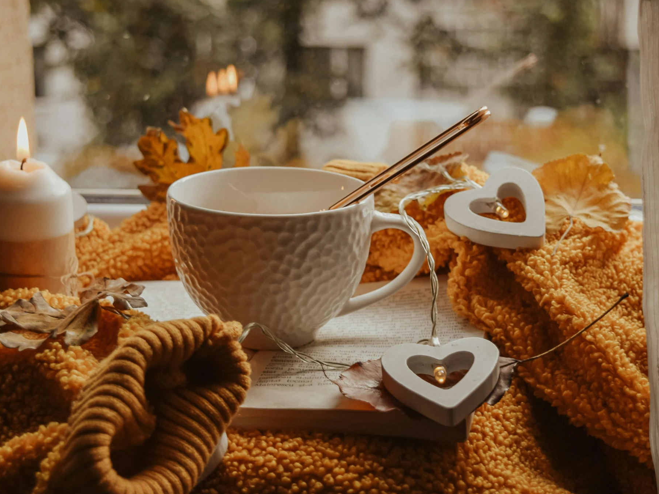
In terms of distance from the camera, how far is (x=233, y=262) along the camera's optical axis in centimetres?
46

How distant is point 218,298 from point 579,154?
383mm

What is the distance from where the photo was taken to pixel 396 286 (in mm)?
544

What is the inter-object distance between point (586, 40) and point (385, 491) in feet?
2.49

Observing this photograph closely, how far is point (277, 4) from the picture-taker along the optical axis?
975 mm

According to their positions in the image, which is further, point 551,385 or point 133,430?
point 551,385

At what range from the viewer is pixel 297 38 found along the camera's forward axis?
985mm

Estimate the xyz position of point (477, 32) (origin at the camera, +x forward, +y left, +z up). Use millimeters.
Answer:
(949, -219, 317)

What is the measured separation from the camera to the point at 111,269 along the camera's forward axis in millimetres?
695

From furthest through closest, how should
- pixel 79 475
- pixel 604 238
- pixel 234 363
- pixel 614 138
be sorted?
pixel 614 138
pixel 604 238
pixel 234 363
pixel 79 475

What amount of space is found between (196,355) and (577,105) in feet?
2.50

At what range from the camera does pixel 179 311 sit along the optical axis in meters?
0.61

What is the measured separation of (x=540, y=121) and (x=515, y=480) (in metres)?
0.67

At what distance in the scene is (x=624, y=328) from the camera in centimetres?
49

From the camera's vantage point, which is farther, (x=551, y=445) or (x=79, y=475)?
(x=551, y=445)

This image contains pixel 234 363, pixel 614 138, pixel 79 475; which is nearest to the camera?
pixel 79 475

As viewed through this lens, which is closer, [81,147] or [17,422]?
[17,422]

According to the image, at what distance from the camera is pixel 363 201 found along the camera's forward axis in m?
0.49

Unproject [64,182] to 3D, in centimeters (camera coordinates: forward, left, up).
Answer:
(56, 23, 6)

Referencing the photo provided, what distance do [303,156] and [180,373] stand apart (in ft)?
2.33

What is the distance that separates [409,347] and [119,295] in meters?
0.22

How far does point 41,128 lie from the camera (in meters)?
1.06

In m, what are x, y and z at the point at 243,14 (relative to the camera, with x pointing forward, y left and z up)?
(0.98, 0.13, 0.35)
